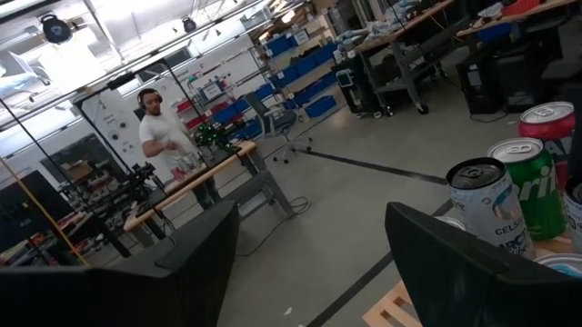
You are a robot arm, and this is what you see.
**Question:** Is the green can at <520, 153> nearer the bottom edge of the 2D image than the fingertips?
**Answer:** no

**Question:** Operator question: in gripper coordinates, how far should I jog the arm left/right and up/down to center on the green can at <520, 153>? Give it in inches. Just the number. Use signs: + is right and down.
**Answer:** [9.9, 1.8]

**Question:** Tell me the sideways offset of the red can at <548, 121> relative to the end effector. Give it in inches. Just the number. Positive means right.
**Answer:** 12.3

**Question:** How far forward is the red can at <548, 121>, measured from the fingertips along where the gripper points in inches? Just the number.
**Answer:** 10.7

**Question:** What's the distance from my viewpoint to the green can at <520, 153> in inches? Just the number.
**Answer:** 13.3

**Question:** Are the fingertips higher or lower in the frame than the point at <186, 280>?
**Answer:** higher

